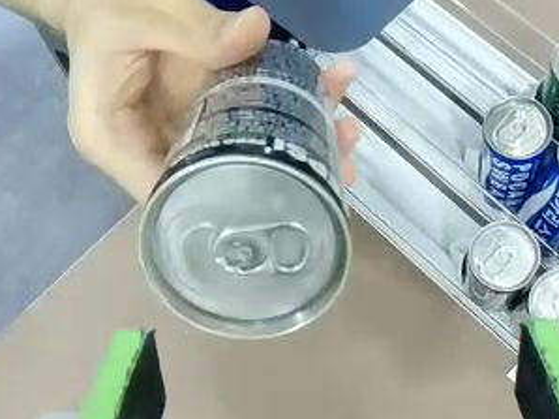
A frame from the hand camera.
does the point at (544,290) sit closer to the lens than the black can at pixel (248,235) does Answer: No
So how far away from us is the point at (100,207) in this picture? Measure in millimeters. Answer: 1663 millimeters
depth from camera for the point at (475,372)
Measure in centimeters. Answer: 56.5 centimeters
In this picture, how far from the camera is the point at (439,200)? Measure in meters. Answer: 0.608 meters
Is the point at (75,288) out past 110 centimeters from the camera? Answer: No
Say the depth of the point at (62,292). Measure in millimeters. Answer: 662 millimeters
